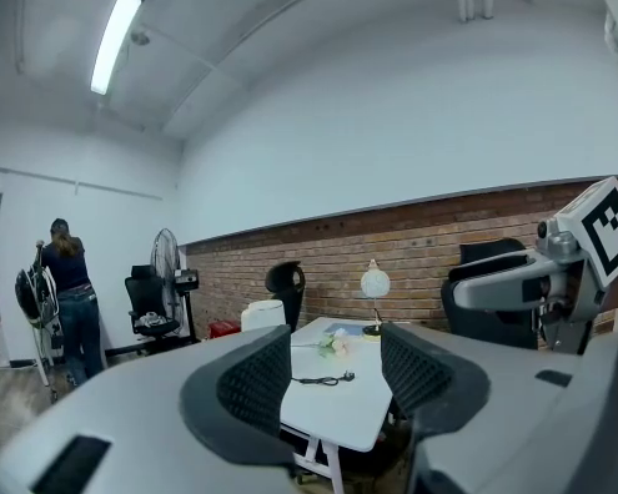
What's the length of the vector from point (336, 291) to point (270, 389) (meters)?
Best guess: 1.229 m.
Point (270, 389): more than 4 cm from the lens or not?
Yes.
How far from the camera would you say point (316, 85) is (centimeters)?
It's 122.8 cm away.
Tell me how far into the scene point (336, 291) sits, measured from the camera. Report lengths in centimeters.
Estimated at 126.8 cm.
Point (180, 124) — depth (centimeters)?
Its depth is about 225.9 cm.
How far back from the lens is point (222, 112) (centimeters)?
I'd say 203.8 cm.
